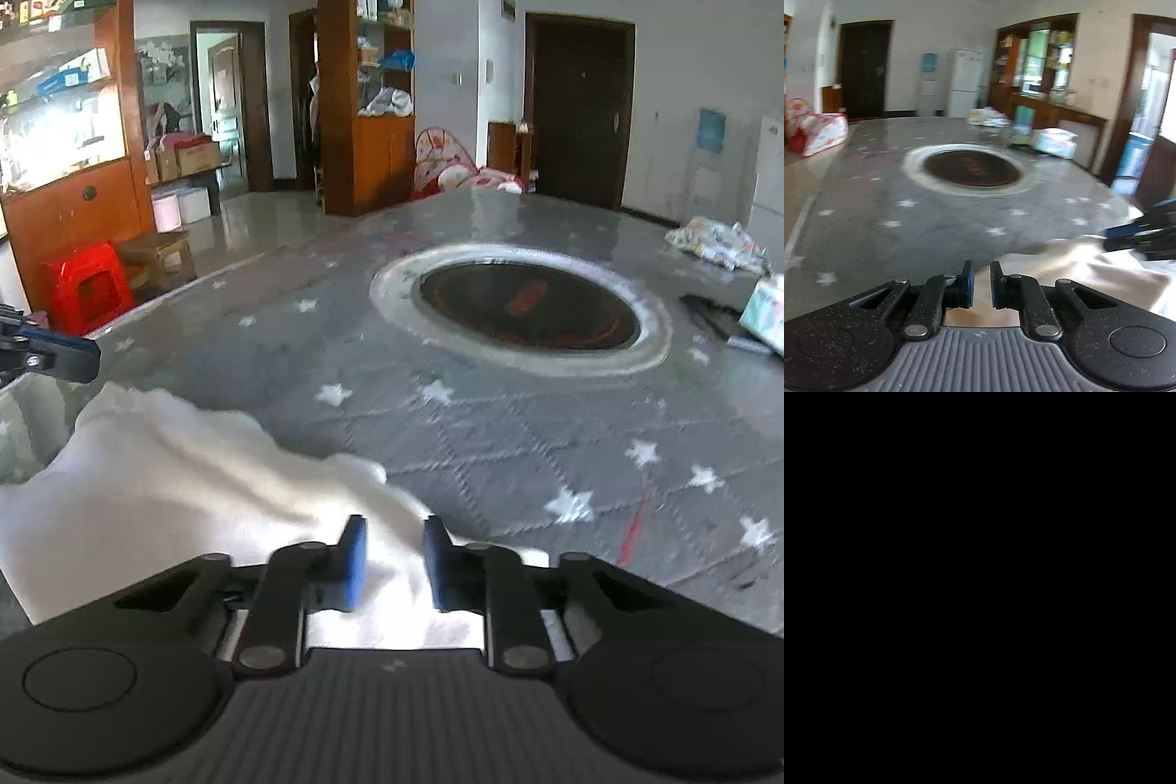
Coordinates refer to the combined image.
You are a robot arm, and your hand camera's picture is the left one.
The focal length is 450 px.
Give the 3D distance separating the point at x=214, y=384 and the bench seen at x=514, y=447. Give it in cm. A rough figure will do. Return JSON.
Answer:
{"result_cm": 22}
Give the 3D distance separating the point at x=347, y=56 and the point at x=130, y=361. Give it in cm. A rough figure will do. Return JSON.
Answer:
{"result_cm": 335}
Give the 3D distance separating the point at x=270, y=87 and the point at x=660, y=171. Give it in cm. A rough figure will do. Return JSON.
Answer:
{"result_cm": 401}
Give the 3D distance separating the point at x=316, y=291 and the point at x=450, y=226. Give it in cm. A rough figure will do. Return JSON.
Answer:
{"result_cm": 31}
